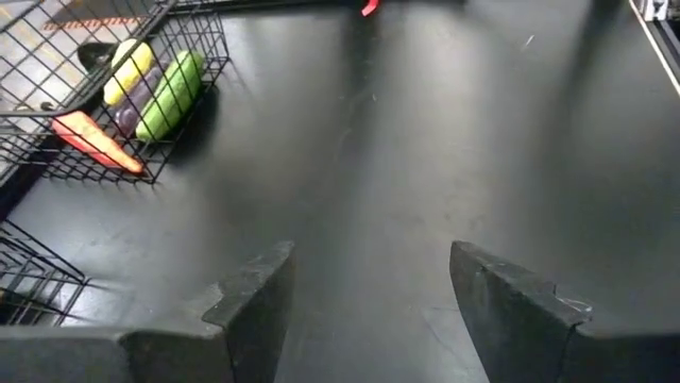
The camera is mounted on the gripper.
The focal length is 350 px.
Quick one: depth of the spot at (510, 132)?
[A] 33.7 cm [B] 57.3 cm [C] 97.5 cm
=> [A]
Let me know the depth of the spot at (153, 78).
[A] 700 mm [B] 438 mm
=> [B]
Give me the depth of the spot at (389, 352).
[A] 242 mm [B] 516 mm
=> [A]
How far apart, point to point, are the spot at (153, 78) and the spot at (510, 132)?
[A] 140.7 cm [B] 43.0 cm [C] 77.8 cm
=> [B]
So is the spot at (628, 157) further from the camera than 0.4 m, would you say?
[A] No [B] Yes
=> [A]
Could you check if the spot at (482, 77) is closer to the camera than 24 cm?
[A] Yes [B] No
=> [B]
